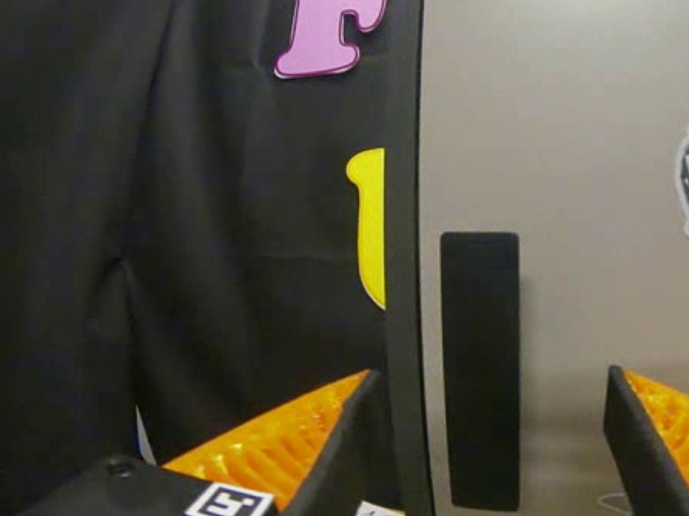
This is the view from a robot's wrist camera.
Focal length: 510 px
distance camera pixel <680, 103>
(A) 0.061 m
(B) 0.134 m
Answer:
B
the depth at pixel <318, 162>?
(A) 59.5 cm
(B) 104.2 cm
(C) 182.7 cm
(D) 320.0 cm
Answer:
A
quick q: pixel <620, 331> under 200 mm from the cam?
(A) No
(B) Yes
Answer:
B
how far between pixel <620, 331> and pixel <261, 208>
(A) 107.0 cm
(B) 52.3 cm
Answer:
B
